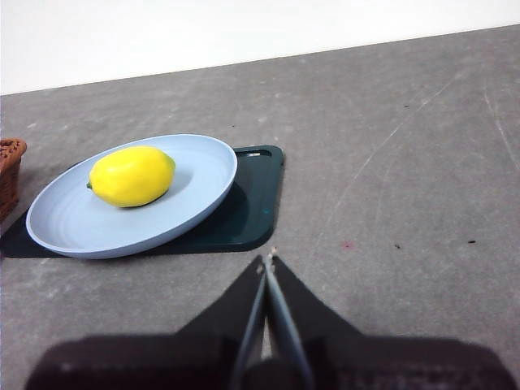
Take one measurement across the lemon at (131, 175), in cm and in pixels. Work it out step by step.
Real size ≈ 5.7 cm
Edges: (131, 146), (131, 206)
Size in the image = 206 − 146 = 60 px
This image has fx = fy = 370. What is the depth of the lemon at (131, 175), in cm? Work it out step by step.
Depth = focal length × real size / size in the image = 370 × 5.7 / 60 = 35.1 cm
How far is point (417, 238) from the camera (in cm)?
28.2
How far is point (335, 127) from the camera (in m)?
0.447
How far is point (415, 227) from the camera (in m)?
0.291
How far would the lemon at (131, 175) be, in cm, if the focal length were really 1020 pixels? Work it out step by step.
Depth = focal length × real size / size in the image = 1020 × 5.7 / 60 = 96.9 cm
